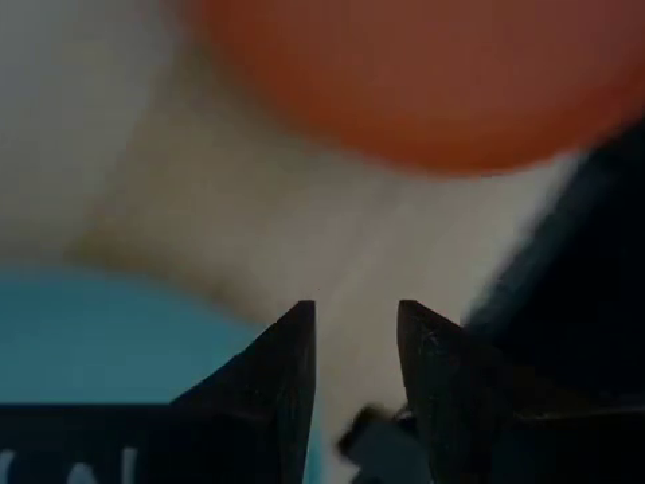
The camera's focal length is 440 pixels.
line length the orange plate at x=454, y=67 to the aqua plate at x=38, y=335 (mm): 158
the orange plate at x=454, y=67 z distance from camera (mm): 141
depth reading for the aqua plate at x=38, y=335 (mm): 135
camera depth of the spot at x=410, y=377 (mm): 92
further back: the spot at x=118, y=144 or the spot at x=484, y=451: spot at x=118, y=144
